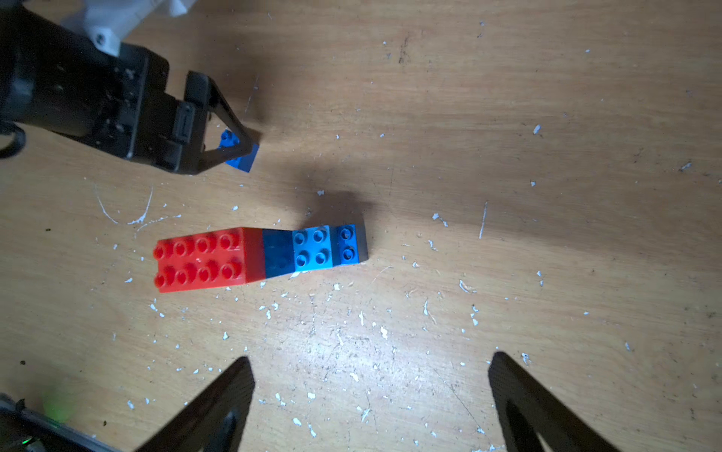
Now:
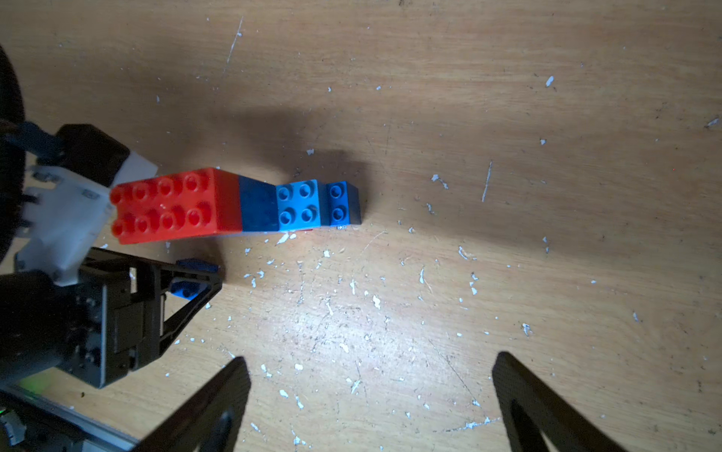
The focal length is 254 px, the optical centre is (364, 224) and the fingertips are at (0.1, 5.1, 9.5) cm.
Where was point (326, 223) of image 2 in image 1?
[337, 263]
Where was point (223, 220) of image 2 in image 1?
[250, 272]
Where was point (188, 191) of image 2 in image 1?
[222, 249]
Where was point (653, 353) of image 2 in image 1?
[646, 381]
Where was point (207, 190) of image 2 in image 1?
[237, 247]
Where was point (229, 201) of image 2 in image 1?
[255, 254]
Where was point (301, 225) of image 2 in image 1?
[315, 266]
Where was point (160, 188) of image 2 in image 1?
[197, 245]
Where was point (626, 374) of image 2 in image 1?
[622, 402]
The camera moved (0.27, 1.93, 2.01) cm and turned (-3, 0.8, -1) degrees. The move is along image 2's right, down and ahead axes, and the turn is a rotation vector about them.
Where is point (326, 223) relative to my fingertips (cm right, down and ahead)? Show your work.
In image 1: (337, 263)
Lens distortion: small, but non-square pixels can throw off triangulation
Depth ≈ 18.6 cm
Right of the camera = (x - centre x) × depth / focal length = (326 - 364) × 18.6 / 254 = -2.8 cm
Down from the camera = (y - centre y) × depth / focal length = (223 - 224) × 18.6 / 254 = -0.1 cm
From the fingertips = (right, down, depth) - fingertips = (-2.8, -0.1, 18.6) - (0.1, 5.1, 9.5) = (-2.9, -5.2, 9.1) cm
Would closing now pinch that exact spot? no
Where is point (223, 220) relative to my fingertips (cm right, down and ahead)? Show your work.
In image 1: (250, 272)
Lens distortion: small, but non-square pixels can throw off triangulation
Depth ≈ 13.1 cm
Right of the camera = (x - centre x) × depth / focal length = (223 - 364) × 13.1 / 254 = -7.3 cm
Down from the camera = (y - centre y) × depth / focal length = (220 - 224) × 13.1 / 254 = -0.2 cm
From the fingertips = (right, down, depth) - fingertips = (-7.3, -0.2, 13.1) - (0.1, 5.1, 9.5) = (-7.4, -5.3, 3.6) cm
Would closing now pinch that exact spot? no
